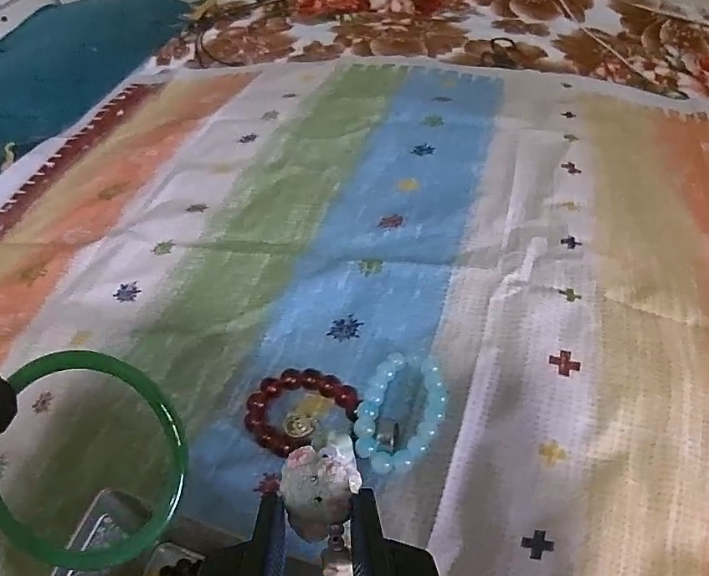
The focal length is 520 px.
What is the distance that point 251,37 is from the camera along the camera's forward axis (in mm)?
818

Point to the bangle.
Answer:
(166, 460)

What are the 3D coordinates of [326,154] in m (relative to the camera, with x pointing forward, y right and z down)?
(0.503, -0.026, -0.134)

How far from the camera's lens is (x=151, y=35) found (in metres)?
0.844

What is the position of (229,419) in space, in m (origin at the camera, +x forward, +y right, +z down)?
(0.296, -0.075, 0.078)

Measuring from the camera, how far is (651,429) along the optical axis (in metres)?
0.252

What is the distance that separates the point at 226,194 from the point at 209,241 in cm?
6.9

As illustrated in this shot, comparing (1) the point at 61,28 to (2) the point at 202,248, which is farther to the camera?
(1) the point at 61,28

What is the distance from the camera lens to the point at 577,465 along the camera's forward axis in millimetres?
243

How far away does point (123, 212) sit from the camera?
1.596ft

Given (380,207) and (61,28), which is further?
(61,28)

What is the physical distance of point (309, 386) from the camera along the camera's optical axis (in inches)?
12.08

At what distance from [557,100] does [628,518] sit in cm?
48.7

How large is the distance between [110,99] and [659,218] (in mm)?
805

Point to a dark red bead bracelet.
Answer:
(259, 408)

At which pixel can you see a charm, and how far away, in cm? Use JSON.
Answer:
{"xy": [319, 480], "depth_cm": 11.7}

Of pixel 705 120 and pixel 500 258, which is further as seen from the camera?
pixel 705 120

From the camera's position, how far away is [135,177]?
0.537 meters

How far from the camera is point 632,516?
21.9 centimetres

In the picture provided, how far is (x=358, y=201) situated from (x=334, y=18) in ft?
1.804
